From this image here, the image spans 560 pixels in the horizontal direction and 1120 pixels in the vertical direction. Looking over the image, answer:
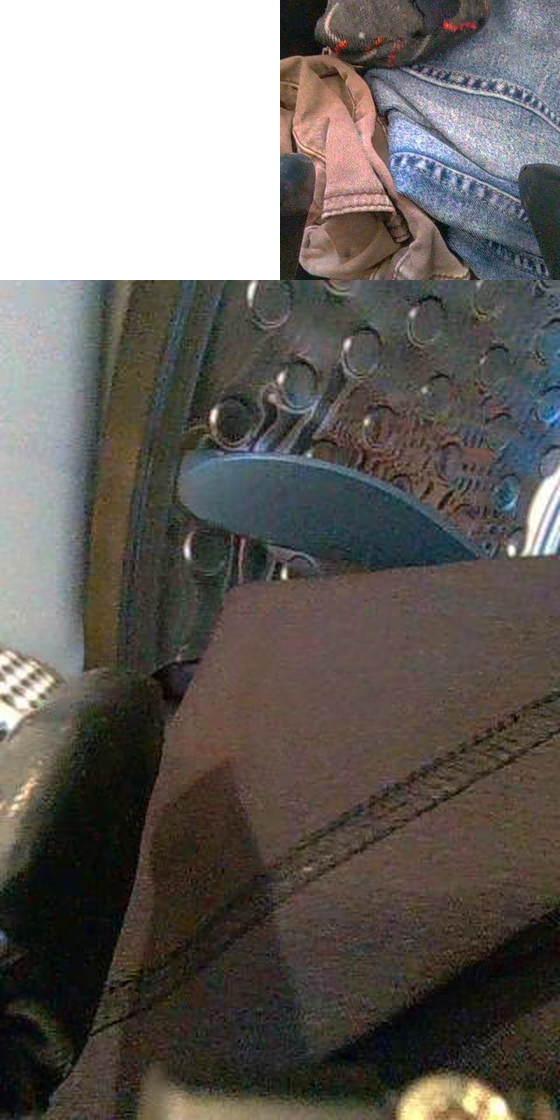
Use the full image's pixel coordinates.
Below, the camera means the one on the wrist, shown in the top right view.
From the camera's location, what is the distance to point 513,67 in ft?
0.575

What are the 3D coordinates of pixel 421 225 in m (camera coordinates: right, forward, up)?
(0.000, 0.141, -0.039)

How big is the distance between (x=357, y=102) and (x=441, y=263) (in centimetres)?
9.3

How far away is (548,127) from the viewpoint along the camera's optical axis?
0.169 metres

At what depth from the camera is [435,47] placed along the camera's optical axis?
0.167 meters

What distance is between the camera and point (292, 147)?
149mm

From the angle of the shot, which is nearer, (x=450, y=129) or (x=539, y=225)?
(x=539, y=225)

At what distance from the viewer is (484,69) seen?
0.573ft

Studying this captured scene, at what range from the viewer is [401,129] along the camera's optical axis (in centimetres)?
15.9

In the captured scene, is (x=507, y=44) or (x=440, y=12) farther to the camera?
(x=507, y=44)

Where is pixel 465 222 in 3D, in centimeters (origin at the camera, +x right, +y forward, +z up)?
(2.1, 14.6, -3.8)

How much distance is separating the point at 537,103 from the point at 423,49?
0.220ft

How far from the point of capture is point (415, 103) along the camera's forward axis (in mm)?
165

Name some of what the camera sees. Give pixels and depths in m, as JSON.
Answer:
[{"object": "crumpled tan garment", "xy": [347, 187], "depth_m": 0.132}]

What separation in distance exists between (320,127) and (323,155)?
0.015 meters

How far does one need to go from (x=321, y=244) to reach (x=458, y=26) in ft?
0.421

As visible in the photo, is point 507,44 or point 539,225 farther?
point 507,44

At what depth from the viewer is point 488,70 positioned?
0.174 m
